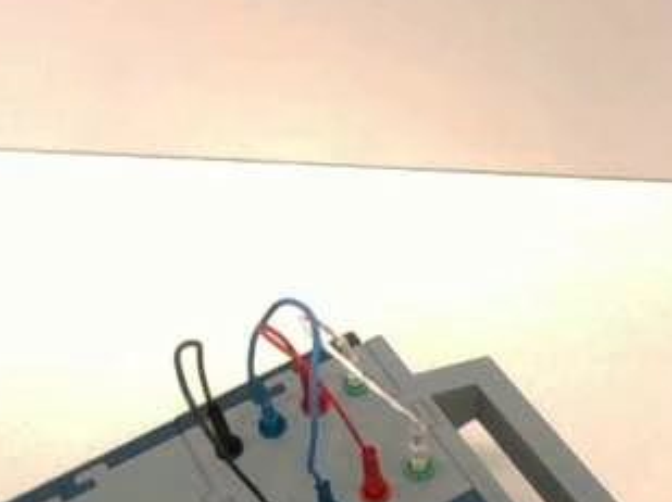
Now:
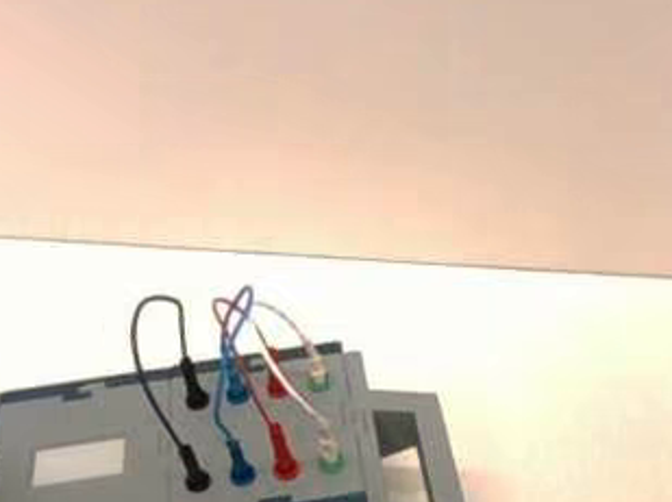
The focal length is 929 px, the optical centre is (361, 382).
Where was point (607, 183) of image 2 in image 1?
[630, 103]
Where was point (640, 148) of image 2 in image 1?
[667, 65]
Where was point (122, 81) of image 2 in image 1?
out of view
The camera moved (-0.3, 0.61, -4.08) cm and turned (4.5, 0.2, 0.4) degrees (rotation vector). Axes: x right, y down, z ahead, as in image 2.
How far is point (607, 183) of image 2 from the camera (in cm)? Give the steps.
Same point in image 1: (630, 103)
Lens distortion: small
Corrected for the turn = (630, 103) rotated by (-4.5, -0.2, -0.4) degrees = (619, 179)
Disparity in x = 619 - 607 = 12 px
Pixels from centre = 619 - 361 = 258 px
Depth = (focal length * move right - pixels from centre * move ahead) / disparity = (929 * (-0.3) - 258 * (-4.08)) / 12 = (-278.7 - (-1052.64)) / 12 = 773.94 / 12 = 64.5 cm
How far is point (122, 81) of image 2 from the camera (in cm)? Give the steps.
Same point in image 1: out of view, so can't triangulate
Depth ≈ 64.8 cm
